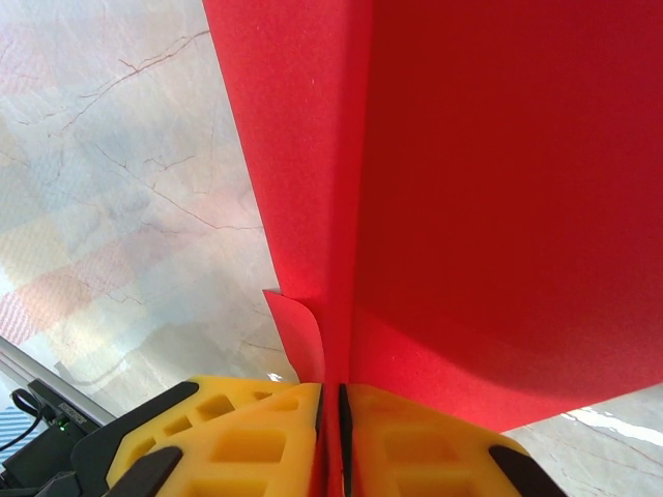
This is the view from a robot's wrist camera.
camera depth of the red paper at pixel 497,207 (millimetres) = 76
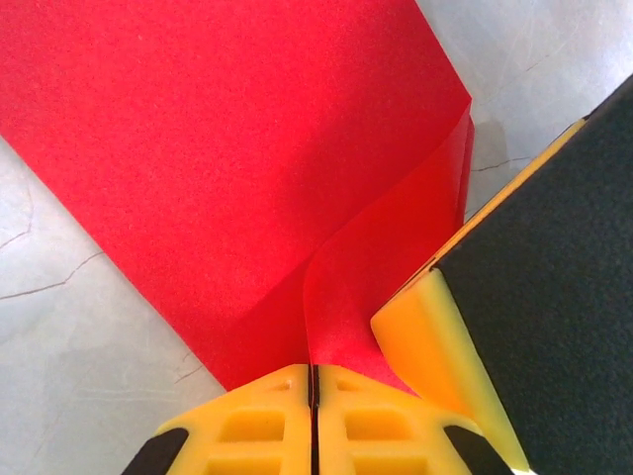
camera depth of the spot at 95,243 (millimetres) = 80
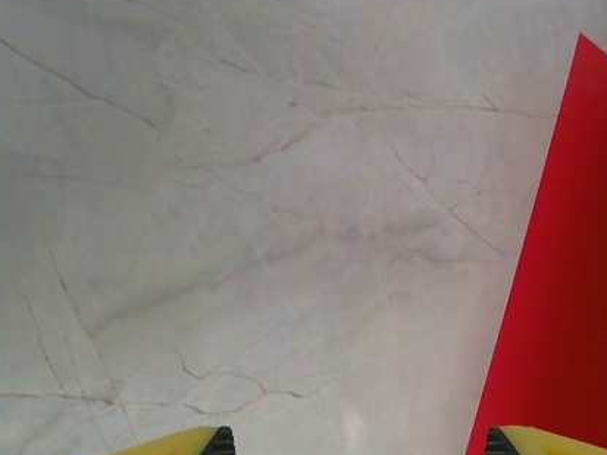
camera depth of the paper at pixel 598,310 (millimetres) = 223
